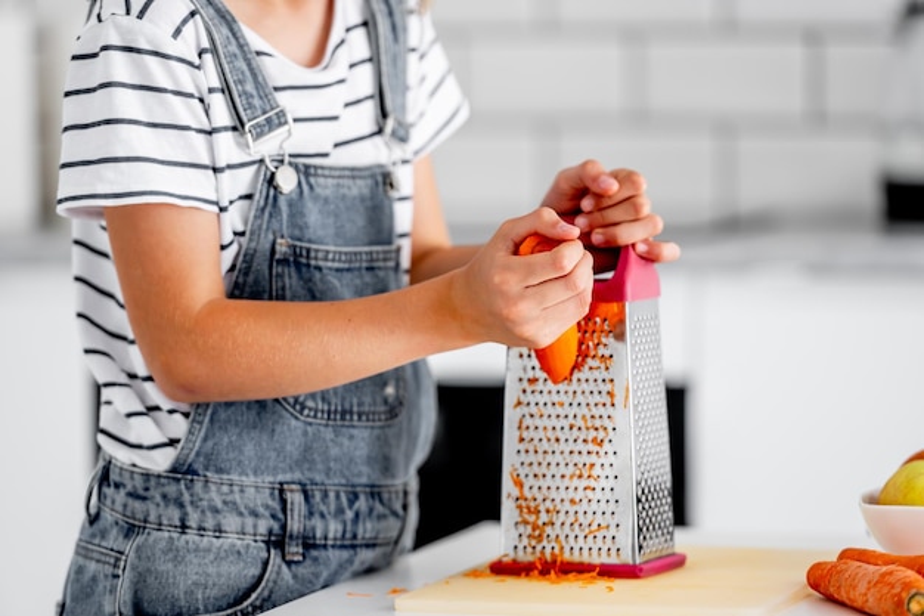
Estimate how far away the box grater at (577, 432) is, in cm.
176.4
